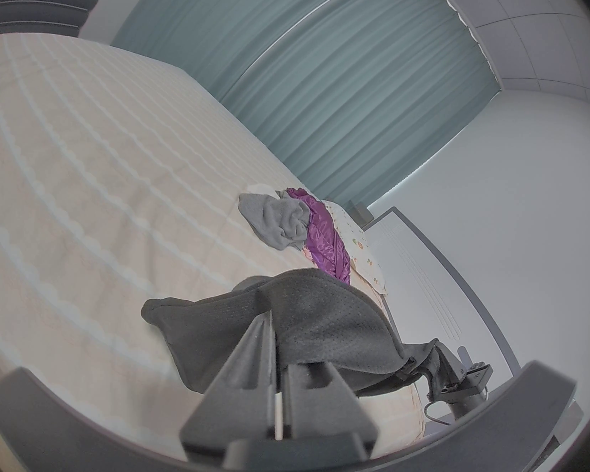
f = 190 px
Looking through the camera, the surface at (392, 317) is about 36 inches away.
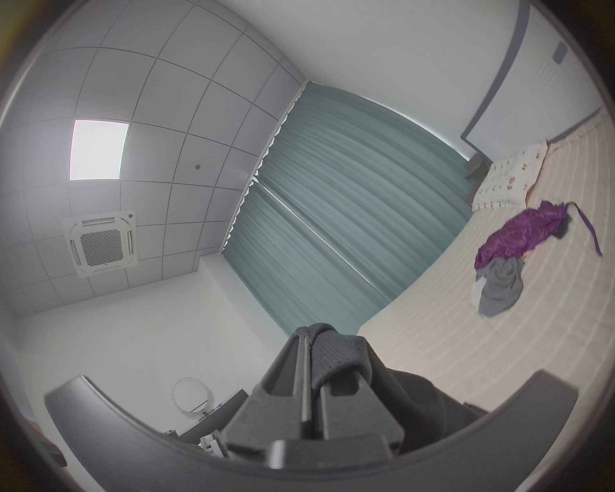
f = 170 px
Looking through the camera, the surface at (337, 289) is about 80 inches away.
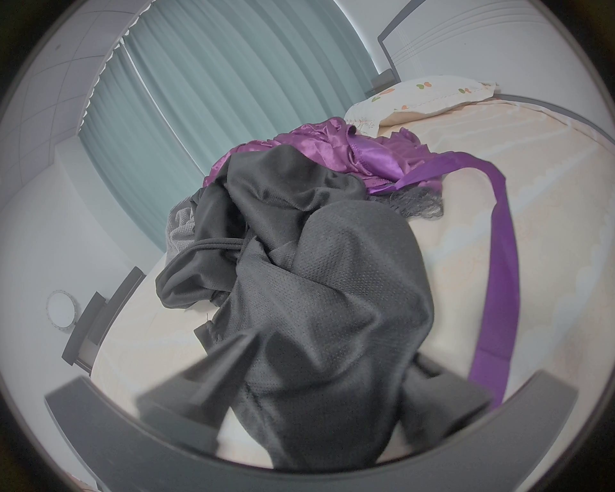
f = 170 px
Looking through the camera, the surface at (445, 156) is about 5 inches away.
